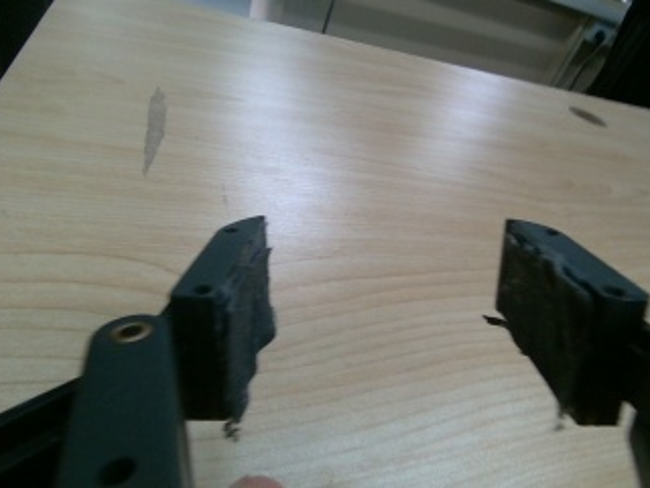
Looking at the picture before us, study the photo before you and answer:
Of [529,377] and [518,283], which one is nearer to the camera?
[518,283]

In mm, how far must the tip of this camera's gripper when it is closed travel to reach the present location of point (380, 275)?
82

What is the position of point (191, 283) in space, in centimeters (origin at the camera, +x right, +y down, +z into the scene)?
(-2.2, 0.7, 7.5)

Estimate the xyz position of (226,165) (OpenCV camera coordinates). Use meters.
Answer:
(-0.049, -0.039, 0.222)

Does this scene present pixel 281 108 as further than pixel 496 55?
No

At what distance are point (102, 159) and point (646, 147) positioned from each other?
0.555 meters

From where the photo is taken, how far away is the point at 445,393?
0.153 metres

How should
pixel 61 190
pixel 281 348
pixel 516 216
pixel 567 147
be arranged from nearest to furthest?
pixel 281 348 → pixel 61 190 → pixel 516 216 → pixel 567 147

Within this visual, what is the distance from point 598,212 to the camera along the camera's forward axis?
307mm

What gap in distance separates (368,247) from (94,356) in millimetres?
151

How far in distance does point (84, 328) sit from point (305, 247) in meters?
0.089

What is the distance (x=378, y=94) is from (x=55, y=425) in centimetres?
34.6

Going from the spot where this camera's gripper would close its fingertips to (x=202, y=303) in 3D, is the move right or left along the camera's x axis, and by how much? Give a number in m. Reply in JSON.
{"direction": "left", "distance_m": 0.034}

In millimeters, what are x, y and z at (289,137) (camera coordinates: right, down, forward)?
(-21, -64, 264)

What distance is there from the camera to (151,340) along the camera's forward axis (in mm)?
67

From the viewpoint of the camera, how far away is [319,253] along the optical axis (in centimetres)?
19.2

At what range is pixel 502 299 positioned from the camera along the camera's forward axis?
4.01 inches

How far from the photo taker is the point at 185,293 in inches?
2.83

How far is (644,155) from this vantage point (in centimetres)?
45.5

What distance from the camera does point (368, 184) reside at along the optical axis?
0.247 metres

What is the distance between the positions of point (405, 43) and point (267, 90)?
148.4 centimetres

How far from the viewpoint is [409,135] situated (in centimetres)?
31.6

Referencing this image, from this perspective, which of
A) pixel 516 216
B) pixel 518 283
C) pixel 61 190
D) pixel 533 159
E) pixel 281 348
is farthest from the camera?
pixel 533 159

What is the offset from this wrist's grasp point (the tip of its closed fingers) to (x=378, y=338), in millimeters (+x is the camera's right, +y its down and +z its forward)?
(6, 33, 53)

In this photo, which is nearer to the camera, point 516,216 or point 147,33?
point 516,216

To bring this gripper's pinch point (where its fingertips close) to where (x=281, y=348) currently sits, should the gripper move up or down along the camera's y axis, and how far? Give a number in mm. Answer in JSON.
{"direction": "down", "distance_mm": 33}

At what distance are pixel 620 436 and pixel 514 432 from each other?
47mm
